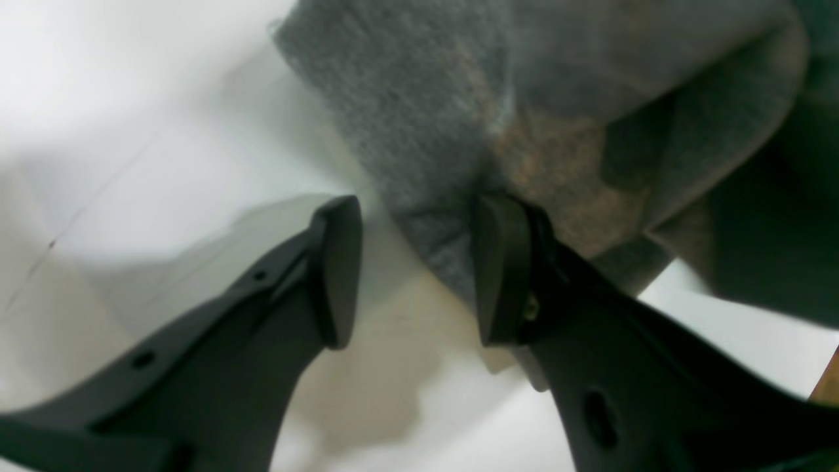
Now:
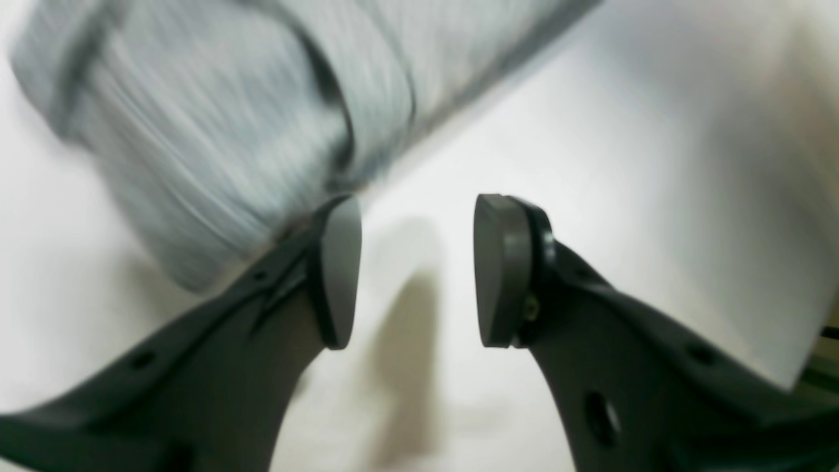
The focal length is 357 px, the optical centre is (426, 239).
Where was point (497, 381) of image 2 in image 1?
[502, 451]
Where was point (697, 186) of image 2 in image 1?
[734, 304]
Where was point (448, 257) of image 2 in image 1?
hidden
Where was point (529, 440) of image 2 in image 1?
out of view
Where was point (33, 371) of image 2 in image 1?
out of view
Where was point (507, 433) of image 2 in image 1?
out of view
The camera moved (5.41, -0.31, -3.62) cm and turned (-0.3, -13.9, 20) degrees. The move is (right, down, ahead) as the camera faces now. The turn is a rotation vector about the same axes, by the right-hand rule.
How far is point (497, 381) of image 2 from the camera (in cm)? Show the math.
In image 1: (502, 451)
Lens distortion: small
With the camera's turn undone = (502, 451) rotated by (0.3, 13.9, -20) degrees = (676, 414)
Parallax in x = 676 − 497 = 179 px
Pixels from centre = 676 − 426 = 250 px
Depth = (focal length × move right − pixels from centre × move ahead) ÷ parallax = (357 × 5.41 − 250 × (-3.62)) ÷ 179 = (1931.37 − (-905)) ÷ 179 = 2836.37 ÷ 179 = 15.8 cm
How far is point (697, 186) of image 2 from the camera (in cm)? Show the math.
In image 1: (734, 304)
Lens distortion: small
With the camera's turn undone = (734, 304) rotated by (0.3, 13.9, -20) degrees = (934, 160)
Parallax in x = 934 − 697 = 237 px
Pixels from centre = 934 − 426 = 508 px
Depth = (focal length × move right − pixels from centre × move ahead) ÷ parallax = (357 × 5.41 − 508 × (-3.62)) ÷ 237 = (1931.37 − (-1838.96)) ÷ 237 = 3770.33 ÷ 237 = 15.9 cm
